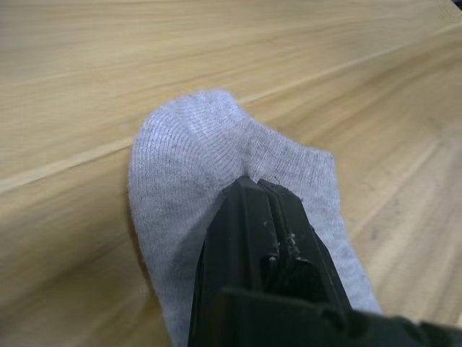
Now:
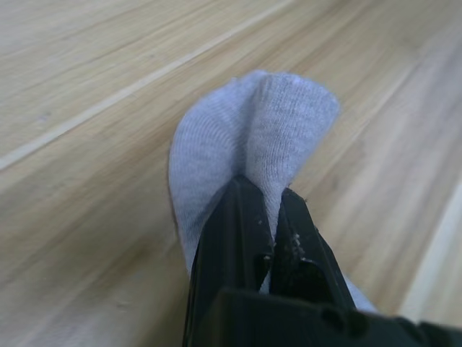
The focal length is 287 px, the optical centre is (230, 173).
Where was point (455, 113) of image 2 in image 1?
out of view
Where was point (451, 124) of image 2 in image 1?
out of view
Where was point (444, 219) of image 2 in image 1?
out of view
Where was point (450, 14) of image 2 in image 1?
out of view
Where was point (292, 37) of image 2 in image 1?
[357, 92]
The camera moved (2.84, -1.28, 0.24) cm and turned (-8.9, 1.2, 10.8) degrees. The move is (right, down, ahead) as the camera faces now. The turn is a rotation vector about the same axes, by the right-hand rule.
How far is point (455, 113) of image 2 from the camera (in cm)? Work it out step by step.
Same point in image 1: out of view, so can't triangulate
Depth by eye ≈ 17.2 cm
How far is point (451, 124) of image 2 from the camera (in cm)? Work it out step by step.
Same point in image 1: out of view, so can't triangulate
Depth by eye ≈ 16.8 cm
